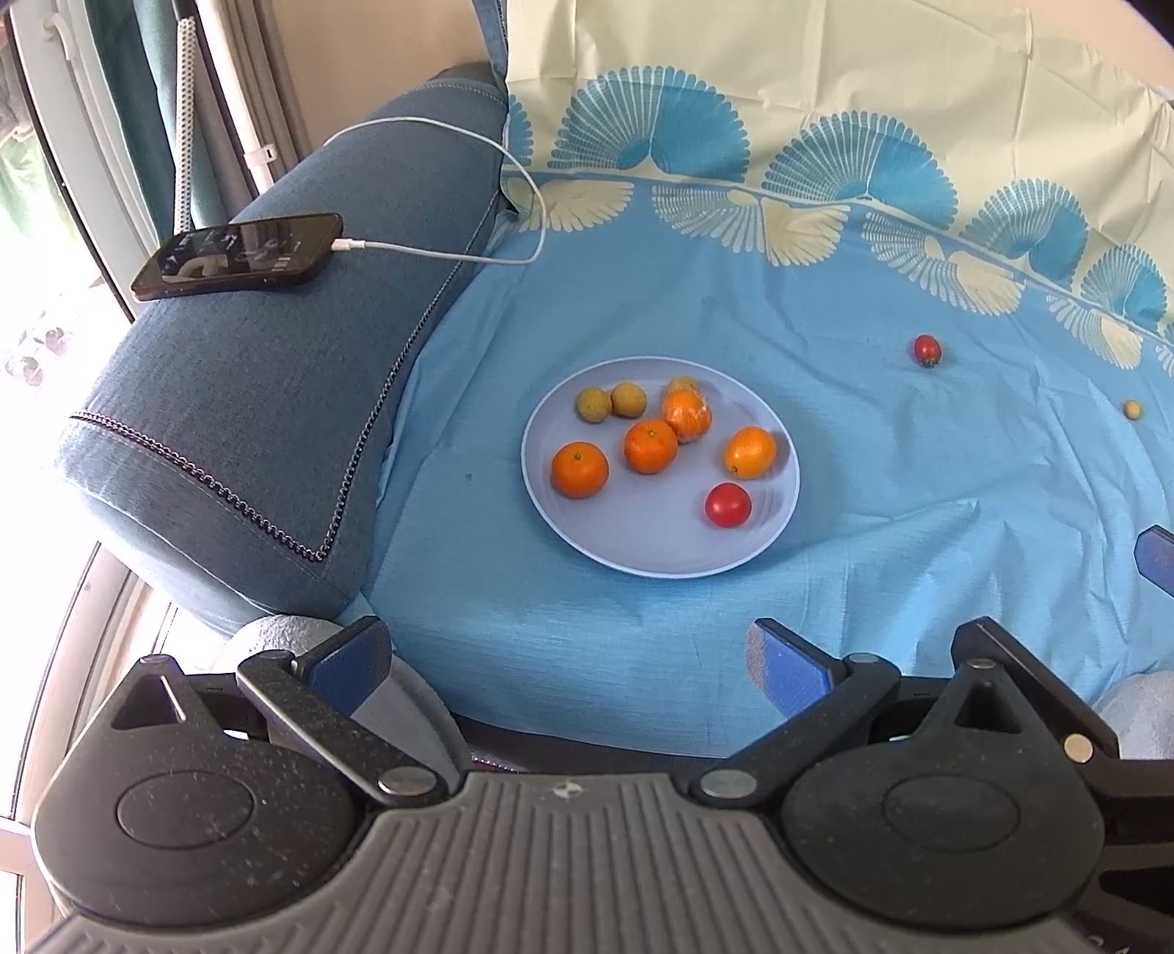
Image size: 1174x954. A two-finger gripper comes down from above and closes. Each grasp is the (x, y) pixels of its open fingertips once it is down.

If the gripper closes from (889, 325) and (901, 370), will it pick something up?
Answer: No

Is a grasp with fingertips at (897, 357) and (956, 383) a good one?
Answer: No

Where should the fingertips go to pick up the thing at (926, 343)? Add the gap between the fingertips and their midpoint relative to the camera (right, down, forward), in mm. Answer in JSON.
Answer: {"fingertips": [[903, 338], [947, 371]], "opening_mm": 57, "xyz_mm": [351, -136, 450]}

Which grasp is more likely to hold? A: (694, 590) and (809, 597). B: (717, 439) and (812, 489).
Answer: B

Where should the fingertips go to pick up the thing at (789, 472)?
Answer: [[709, 458], [809, 476]]

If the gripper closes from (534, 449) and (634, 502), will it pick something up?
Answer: No

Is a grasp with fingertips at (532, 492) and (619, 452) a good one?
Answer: No

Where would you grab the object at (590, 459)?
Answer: [[552, 451], [613, 503]]

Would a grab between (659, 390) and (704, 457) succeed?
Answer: Yes

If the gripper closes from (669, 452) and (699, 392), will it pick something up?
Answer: No

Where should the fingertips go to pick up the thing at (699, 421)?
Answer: [[636, 417], [695, 467]]

